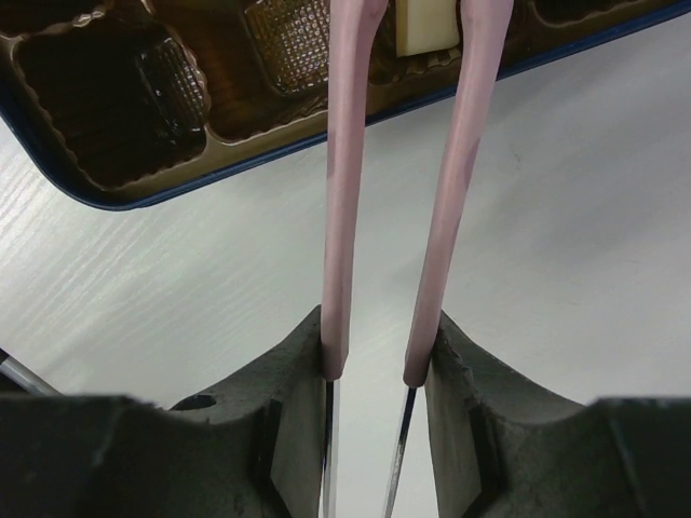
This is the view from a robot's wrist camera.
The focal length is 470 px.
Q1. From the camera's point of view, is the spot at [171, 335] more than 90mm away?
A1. yes

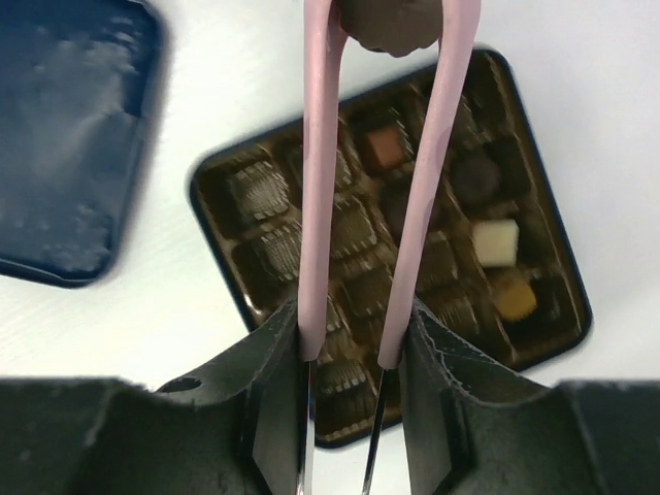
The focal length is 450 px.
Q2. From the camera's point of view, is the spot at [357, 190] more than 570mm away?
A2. no

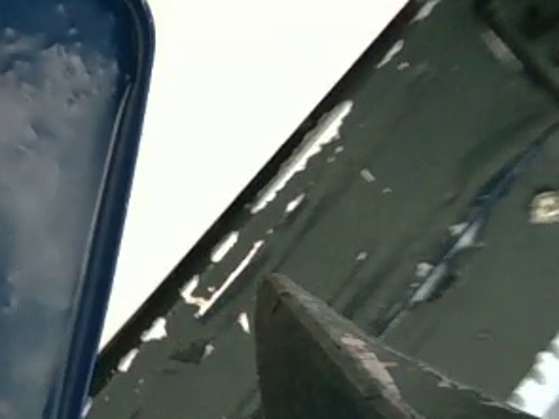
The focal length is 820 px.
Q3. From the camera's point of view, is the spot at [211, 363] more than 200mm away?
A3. yes

